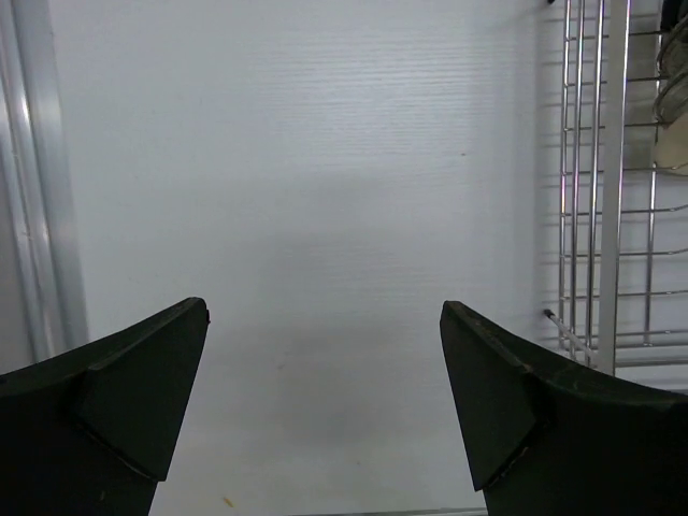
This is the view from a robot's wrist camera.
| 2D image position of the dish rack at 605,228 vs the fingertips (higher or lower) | Higher. |
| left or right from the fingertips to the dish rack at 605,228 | Right. |
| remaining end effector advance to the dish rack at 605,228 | 7.1 centimeters. |
